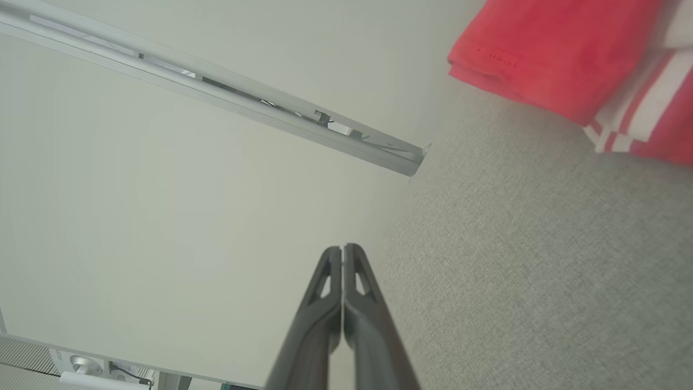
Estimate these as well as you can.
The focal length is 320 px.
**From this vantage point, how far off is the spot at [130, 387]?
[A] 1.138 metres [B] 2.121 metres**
A

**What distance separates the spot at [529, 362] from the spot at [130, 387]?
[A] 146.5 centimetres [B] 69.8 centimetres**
A

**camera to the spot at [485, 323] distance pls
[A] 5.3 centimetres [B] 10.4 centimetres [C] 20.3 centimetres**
C

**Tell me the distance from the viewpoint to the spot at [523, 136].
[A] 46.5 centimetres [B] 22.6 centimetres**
B

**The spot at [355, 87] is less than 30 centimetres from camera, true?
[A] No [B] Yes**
A

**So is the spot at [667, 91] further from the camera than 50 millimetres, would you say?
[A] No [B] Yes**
B

